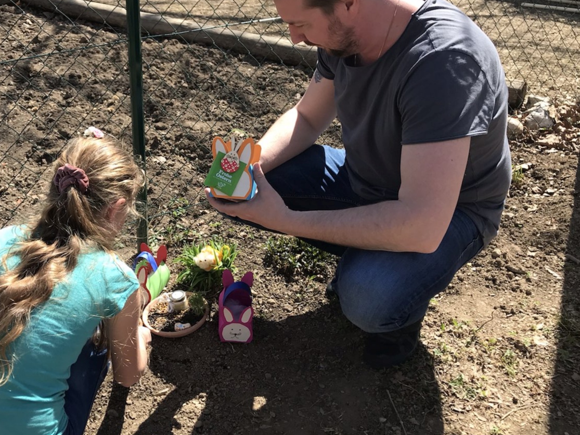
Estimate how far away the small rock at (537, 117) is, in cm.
348.8
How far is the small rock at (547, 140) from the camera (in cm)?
340.2
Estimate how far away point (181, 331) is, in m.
2.234
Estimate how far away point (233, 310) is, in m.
2.219
